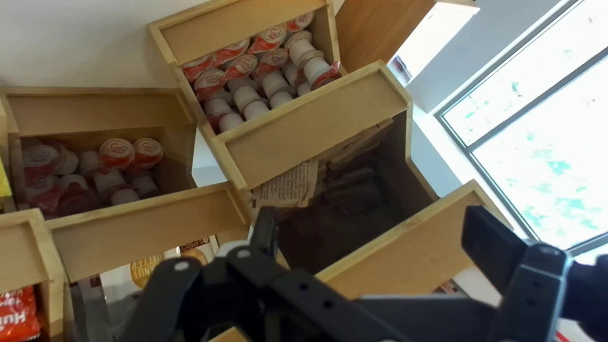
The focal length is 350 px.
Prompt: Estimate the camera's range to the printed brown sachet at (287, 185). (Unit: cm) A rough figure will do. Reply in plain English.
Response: Around 27 centimetres.

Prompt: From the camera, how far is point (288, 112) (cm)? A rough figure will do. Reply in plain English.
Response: About 29 centimetres from the camera.

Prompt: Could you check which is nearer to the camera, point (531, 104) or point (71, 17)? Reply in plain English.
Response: Point (71, 17) is the nearer one.

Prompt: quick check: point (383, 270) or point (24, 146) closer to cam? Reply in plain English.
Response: Point (383, 270) sits closer.

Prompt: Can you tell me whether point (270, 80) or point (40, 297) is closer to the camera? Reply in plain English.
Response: Going with point (40, 297).

